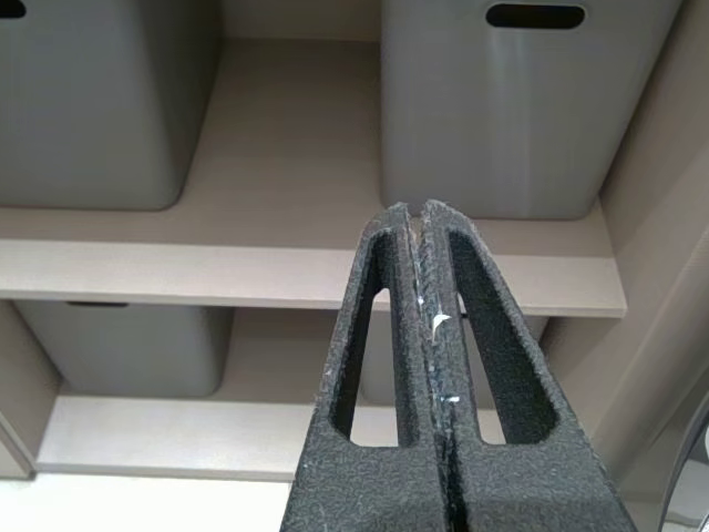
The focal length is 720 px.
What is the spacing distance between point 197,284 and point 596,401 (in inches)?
16.64

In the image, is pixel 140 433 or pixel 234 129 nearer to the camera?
pixel 234 129

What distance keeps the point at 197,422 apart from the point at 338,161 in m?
0.447

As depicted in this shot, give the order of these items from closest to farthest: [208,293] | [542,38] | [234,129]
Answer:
1. [542,38]
2. [208,293]
3. [234,129]

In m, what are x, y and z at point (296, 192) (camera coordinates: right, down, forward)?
(-0.062, -0.078, 0.758)

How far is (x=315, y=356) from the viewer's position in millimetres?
1071

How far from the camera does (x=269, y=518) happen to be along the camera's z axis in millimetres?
957

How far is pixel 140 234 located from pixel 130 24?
0.222 meters

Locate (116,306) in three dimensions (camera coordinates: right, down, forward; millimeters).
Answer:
(-280, 48, 838)

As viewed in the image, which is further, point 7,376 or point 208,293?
point 7,376

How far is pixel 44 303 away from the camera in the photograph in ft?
2.736

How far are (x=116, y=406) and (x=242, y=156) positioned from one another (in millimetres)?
444

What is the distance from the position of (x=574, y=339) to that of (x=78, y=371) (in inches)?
25.40

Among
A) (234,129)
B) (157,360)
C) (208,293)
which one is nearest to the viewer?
(208,293)

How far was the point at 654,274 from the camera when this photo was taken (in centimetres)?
59.8

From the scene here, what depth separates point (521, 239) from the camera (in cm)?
71.2

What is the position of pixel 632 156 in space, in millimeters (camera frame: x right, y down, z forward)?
(252, -99, 641)

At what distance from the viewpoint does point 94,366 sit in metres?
0.950

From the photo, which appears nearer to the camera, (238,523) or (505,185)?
(505,185)

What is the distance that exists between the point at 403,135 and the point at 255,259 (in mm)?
189

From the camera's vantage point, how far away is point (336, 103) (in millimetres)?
855

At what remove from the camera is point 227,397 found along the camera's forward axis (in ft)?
3.373

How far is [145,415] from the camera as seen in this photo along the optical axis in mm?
1008
